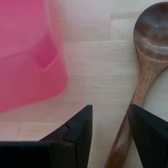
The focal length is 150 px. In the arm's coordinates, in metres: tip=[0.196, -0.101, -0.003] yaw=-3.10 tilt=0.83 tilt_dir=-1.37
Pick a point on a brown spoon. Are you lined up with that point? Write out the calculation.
Brown spoon: at (158, 51)
Going straight down, the gripper lands at: (112, 116)
Gap right in the image ~ 0.043 m
Gap up in the image ~ 0.053 m
Image right, in the arm's axes = (cos(yaw), sin(yaw)) = (cos(-3.10), sin(-3.10)) = (-0.999, -0.042)
Image up, in the arm's axes = (-sin(yaw), cos(yaw)) = (0.042, -0.999)
Move = gap right * image right + gap up * image up = 0.043 * (-0.999, -0.042) + 0.053 * (0.042, -0.999) = (-0.041, -0.055) m
Goal = tip + move = (0.196, -0.101) + (-0.041, -0.055) = (0.155, -0.156) m
Distance to move = sqrt((-0.041)**2 + (-0.055)**2) = 0.069 m
Lined up (within 0.02 m)? 0.069 >= 0.02, so no
